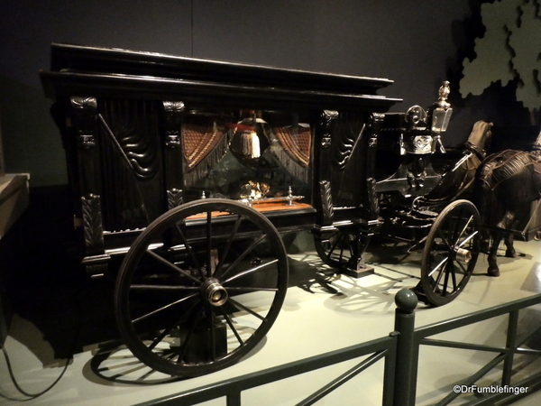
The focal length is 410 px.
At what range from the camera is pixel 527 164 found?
3.69 metres

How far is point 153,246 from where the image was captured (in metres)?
2.29

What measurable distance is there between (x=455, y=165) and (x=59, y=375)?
386cm

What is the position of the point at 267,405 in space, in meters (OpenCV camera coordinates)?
(-0.02, 1.02, 2.04)

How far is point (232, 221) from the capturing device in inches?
98.4

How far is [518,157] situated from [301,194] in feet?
7.33

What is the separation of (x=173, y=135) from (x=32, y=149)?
69.4 inches

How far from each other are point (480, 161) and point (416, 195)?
170cm

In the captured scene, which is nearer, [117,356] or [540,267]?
[117,356]

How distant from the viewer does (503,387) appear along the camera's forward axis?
2.18m

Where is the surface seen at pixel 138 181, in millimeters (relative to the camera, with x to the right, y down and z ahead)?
(-729, -117, 2240)

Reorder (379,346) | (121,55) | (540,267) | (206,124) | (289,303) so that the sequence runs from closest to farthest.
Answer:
(379,346), (121,55), (206,124), (289,303), (540,267)

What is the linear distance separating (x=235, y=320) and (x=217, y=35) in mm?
2685

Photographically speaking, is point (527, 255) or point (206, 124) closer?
point (206, 124)

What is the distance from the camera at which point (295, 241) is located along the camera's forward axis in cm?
459

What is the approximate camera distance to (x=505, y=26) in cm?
588

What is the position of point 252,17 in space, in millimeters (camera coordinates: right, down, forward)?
(-187, -1873, 4105)

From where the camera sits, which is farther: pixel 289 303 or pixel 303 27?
pixel 303 27

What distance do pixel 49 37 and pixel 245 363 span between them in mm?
2920

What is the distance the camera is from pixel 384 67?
5.09 metres

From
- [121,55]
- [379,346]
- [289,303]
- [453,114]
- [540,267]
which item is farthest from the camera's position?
[453,114]

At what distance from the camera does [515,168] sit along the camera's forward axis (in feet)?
12.0

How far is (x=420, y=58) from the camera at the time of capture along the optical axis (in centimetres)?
545
